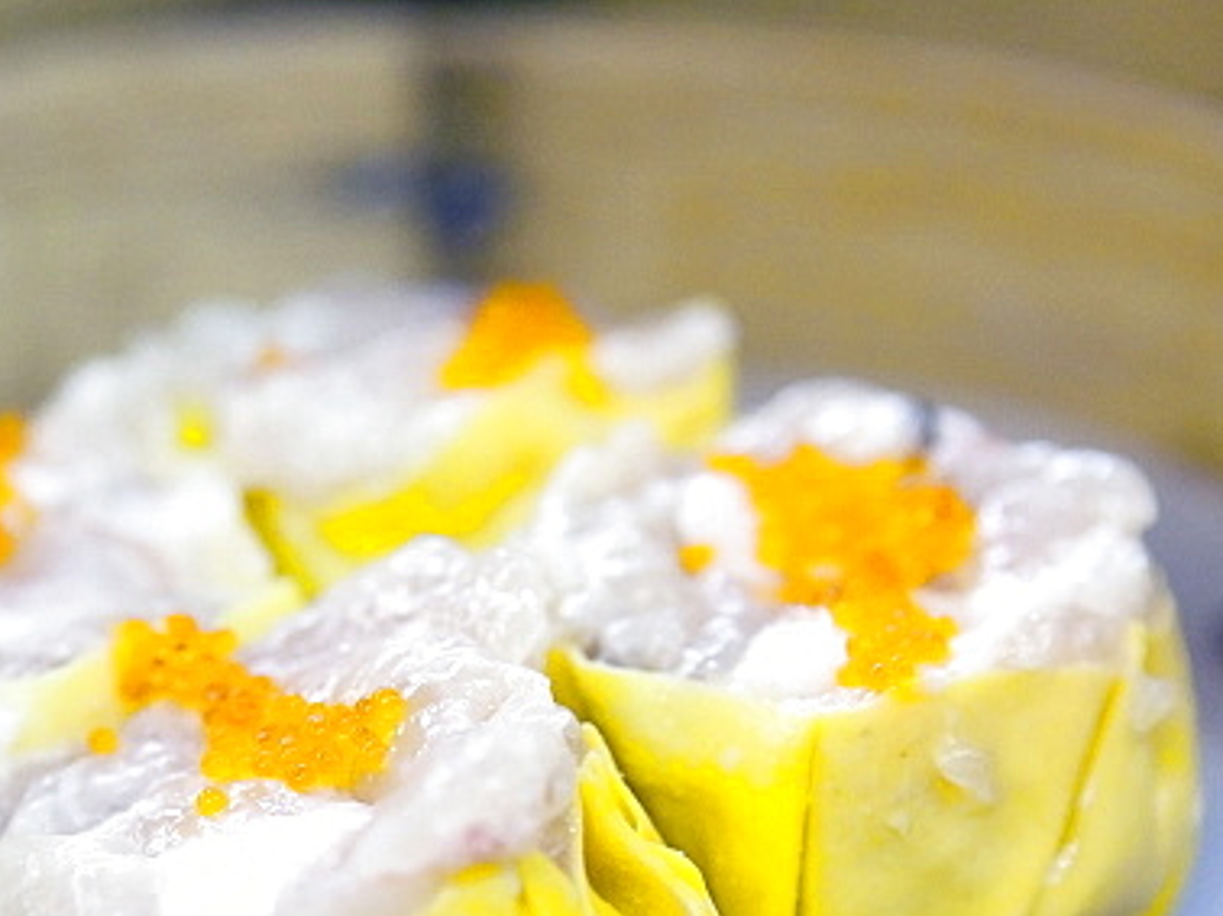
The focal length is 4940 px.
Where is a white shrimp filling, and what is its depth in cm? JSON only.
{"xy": [328, 386], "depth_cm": 31.0}
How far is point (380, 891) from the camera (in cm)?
25.3
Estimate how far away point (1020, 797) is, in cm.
27.8
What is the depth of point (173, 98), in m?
0.347
